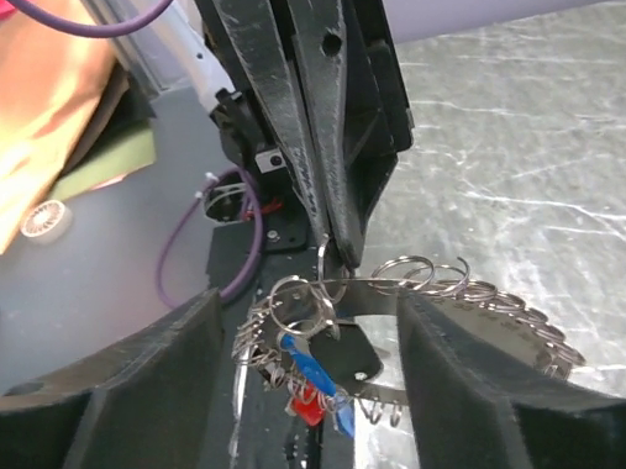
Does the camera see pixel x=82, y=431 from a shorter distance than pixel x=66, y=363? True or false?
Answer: True.
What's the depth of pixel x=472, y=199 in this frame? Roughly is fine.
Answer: Approximately 50cm.
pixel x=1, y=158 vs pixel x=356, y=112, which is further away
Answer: Pixel x=1, y=158.
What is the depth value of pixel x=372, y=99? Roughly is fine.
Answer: Approximately 21cm.
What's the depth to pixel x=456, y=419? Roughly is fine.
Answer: Approximately 8cm.
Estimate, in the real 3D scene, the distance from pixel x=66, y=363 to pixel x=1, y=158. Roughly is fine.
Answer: Approximately 36cm.
